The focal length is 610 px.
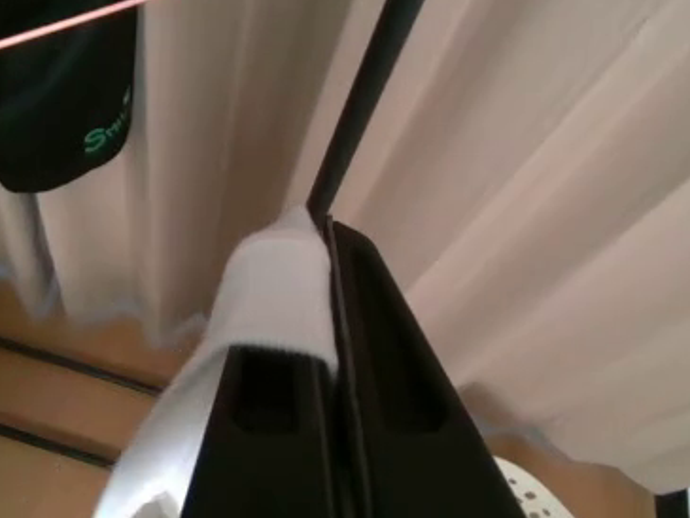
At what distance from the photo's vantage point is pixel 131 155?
2.688ft

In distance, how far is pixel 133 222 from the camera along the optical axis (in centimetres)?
98.4

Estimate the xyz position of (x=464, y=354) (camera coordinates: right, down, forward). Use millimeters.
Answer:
(202, 166, 1090)

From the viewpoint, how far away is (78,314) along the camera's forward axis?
1236mm

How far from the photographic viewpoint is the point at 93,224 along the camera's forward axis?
99.2 centimetres

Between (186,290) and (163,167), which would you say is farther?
(186,290)

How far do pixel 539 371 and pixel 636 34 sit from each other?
0.703 meters

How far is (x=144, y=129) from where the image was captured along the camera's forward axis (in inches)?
29.00

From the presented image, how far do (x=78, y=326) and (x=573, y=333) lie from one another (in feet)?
3.168

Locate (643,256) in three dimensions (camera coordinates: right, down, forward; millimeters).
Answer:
(354, -2, 784)

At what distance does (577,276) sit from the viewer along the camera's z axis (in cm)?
82.3

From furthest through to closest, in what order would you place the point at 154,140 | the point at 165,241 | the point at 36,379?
the point at 36,379
the point at 165,241
the point at 154,140

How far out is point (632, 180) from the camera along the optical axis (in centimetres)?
70.2

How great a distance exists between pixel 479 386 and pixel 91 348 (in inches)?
31.54

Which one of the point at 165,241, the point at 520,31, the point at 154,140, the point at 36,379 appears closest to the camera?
the point at 520,31

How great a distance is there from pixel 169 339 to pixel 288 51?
2.645ft

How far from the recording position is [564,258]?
82.4cm

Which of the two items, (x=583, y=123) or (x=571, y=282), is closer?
(x=583, y=123)

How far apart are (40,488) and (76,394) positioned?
192 mm

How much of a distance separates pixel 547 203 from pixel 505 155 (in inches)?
4.88

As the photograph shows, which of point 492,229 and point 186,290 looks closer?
point 492,229

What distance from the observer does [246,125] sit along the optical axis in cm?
80.6

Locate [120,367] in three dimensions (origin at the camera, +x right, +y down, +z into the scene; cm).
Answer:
(-47.6, 23.2, 126.0)
